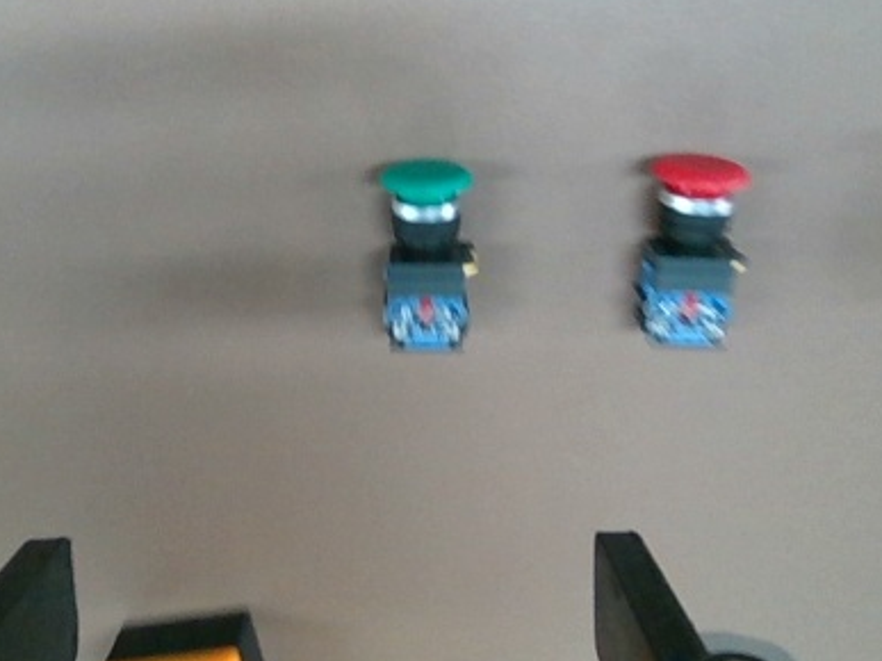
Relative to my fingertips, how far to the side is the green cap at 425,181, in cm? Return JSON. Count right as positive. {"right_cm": 2.6}
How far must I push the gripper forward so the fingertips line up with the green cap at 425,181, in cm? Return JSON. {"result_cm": 20.7}
